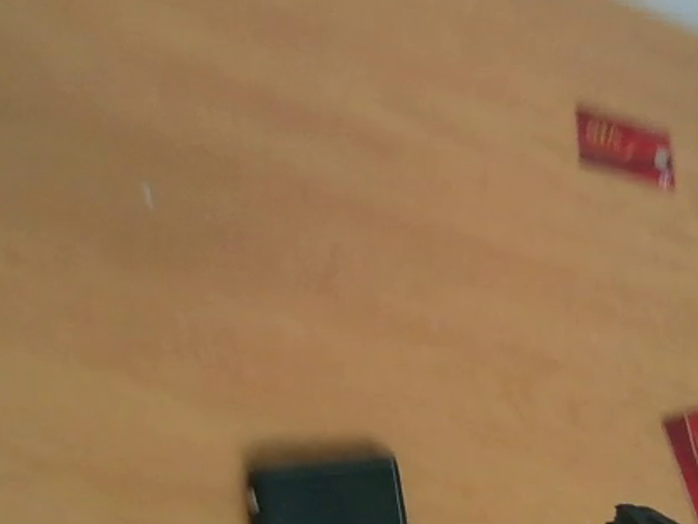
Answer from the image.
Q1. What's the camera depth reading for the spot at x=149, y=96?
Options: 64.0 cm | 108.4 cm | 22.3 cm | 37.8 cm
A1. 37.8 cm

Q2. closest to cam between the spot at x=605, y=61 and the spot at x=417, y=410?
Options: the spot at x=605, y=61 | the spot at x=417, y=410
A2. the spot at x=417, y=410

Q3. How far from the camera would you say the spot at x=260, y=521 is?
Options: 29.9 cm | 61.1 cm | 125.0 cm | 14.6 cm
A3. 29.9 cm

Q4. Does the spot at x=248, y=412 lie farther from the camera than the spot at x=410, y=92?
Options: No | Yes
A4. No

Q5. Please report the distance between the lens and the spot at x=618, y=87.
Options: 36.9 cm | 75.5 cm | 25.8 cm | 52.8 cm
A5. 52.8 cm

